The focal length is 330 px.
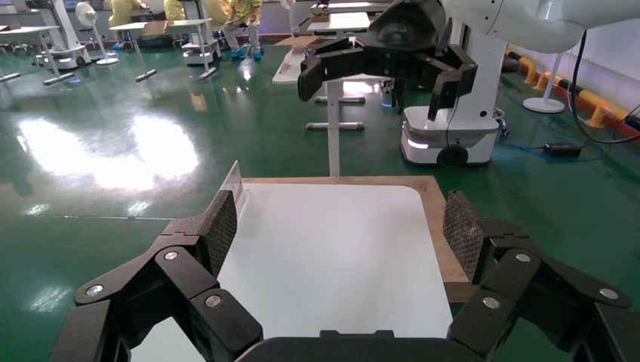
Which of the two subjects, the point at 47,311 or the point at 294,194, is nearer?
the point at 294,194

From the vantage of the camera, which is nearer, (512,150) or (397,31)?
(397,31)

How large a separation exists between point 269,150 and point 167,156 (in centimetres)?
89.0

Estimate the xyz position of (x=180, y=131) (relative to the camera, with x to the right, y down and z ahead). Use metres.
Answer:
(-1.415, -0.537, 3.290)

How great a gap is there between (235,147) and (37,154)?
175.2 centimetres

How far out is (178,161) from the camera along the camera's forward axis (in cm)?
281.3

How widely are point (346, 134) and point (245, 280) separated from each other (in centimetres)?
253.1

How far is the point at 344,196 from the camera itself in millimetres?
944

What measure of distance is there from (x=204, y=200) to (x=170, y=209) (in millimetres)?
231

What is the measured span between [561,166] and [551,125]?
0.875 m

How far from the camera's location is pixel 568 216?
2.024m

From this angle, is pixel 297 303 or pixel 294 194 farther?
pixel 294 194

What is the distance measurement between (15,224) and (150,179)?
85.1 centimetres

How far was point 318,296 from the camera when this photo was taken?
2.166 feet

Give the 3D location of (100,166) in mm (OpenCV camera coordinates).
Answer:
(-1861, -158, 2746)

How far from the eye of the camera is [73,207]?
229.1cm

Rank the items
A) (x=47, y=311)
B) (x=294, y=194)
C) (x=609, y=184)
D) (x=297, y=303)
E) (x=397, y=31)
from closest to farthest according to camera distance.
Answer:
(x=397, y=31)
(x=297, y=303)
(x=294, y=194)
(x=47, y=311)
(x=609, y=184)

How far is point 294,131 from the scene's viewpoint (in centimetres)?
331.9

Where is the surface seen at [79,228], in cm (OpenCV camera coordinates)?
(-156.3, 28.5, 210.8)

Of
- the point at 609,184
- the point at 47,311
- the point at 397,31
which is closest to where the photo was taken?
the point at 397,31

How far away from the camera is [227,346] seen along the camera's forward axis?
7.4 cm

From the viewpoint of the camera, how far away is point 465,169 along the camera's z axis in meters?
2.430

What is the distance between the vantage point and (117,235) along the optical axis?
205.7 centimetres
